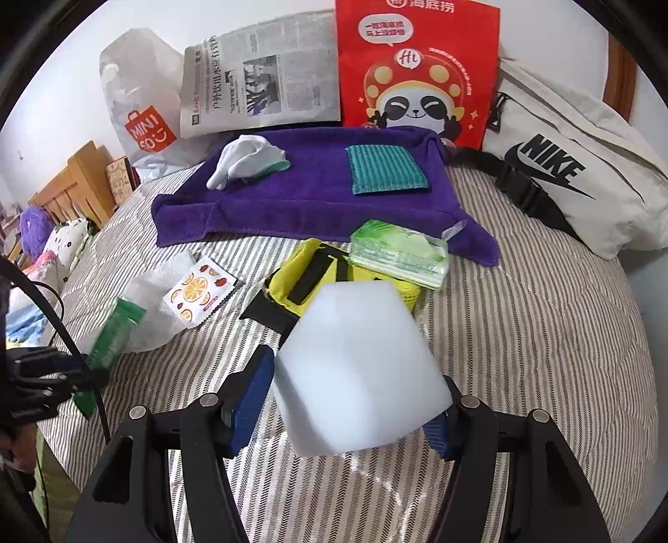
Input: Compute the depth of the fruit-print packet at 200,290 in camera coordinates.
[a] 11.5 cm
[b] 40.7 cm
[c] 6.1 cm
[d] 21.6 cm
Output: d
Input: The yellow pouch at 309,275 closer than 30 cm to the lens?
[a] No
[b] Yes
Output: b
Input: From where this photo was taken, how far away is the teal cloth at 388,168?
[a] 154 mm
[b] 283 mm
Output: b
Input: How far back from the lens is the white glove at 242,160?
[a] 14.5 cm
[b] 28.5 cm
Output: b
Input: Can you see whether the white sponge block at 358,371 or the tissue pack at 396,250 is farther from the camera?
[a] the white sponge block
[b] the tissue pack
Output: b
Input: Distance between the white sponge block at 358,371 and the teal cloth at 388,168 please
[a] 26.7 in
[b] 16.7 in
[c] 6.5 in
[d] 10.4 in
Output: d
